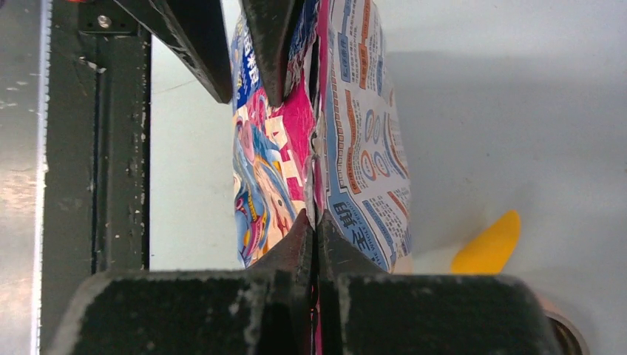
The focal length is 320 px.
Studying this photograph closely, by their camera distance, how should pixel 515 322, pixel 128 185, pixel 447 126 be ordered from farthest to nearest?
pixel 447 126 > pixel 128 185 > pixel 515 322

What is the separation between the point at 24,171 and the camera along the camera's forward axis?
1.282ft

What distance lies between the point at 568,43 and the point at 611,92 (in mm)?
96

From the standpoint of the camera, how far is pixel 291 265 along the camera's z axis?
84mm

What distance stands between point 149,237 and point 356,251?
0.383 m

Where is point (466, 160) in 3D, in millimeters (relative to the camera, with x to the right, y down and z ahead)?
(207, -24, 439)

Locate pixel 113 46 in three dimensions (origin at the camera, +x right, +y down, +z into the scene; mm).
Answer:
(-264, -171, 409)

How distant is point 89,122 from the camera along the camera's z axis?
40.0 cm

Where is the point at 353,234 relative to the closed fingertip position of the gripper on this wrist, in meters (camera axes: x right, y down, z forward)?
(0.021, 0.012, 0.019)

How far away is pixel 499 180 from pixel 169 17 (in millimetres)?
459

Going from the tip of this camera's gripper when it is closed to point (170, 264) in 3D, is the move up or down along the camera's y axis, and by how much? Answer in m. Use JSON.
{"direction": "down", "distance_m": 0.092}

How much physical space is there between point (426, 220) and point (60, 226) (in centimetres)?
46.6

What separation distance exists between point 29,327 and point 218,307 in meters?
0.512

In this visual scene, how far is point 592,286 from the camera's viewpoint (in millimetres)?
443

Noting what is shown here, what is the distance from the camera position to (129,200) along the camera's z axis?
400mm

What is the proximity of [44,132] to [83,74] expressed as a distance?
0.284 feet

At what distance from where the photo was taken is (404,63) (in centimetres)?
44.1

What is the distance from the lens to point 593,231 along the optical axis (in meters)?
0.448

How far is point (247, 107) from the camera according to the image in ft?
0.753

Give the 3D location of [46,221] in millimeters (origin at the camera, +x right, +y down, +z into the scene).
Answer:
(-332, 54, 388)

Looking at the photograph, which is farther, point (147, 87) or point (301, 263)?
point (147, 87)

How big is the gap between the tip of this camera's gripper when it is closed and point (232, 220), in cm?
28.4

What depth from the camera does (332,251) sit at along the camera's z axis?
9.3 cm

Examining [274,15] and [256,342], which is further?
[274,15]

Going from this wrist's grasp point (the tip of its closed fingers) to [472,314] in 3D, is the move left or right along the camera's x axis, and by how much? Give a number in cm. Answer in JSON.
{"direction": "right", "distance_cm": 1.6}

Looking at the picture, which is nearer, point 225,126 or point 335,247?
point 335,247

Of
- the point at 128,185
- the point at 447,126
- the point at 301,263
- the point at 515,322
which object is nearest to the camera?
the point at 515,322
